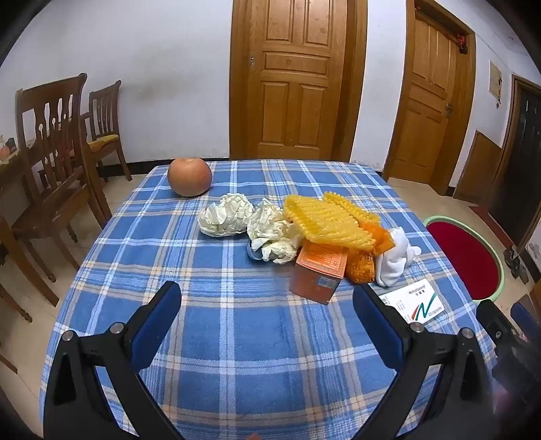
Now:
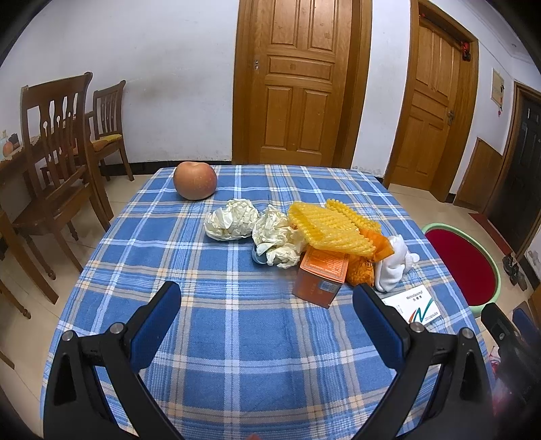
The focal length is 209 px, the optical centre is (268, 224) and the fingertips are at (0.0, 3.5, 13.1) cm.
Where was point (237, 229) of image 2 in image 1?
[232, 225]
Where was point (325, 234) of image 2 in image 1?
[321, 227]
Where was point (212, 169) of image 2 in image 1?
[206, 165]
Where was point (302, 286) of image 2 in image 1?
[299, 282]
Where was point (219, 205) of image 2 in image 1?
[214, 201]
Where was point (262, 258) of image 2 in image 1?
[257, 254]
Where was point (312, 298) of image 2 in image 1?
[310, 295]
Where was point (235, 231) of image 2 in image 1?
[230, 227]
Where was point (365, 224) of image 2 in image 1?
[364, 217]
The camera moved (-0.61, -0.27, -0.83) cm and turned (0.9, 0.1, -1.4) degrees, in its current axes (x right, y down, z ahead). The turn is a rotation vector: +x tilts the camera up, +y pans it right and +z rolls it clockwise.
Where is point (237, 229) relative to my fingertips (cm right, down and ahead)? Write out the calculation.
Same point in image 1: (232, 225)
Lens distortion: small
With the camera's turn undone = (232, 225) rotated by (-0.9, -0.1, 1.4) degrees = (232, 227)
Disparity in x = 232 − 237 = -5 px, too small to triangulate
Depth ≈ 25.0 cm
Right of the camera = (x − centre x) × depth ÷ focal length = (237 − 268) × 25.0 ÷ 209 = -3.7 cm
Down from the camera = (y − centre y) × depth ÷ focal length = (229 − 224) × 25.0 ÷ 209 = 0.6 cm
From the fingertips = (right, down, depth) − fingertips = (-3.7, 0.6, 25.0) − (0.0, 3.5, 13.1) = (-3.7, -2.9, 11.9) cm
Between the fingers? no
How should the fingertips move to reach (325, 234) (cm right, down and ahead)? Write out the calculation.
Same point in image 1: (321, 227)
Lens distortion: small
With the camera's turn undone = (321, 227) rotated by (-0.9, -0.1, 1.4) degrees = (321, 232)
Disparity in x = 321 − 325 = -4 px, too small to triangulate
Depth ≈ 17.5 cm
Right of the camera = (x − centre x) × depth ÷ focal length = (325 − 268) × 17.5 ÷ 209 = 4.8 cm
Down from the camera = (y − centre y) × depth ÷ focal length = (234 − 224) × 17.5 ÷ 209 = 0.8 cm
From the fingertips = (right, down, depth) − fingertips = (4.8, 0.8, 17.5) − (0.0, 3.5, 13.1) = (4.8, -2.7, 4.4) cm
Between the fingers? no
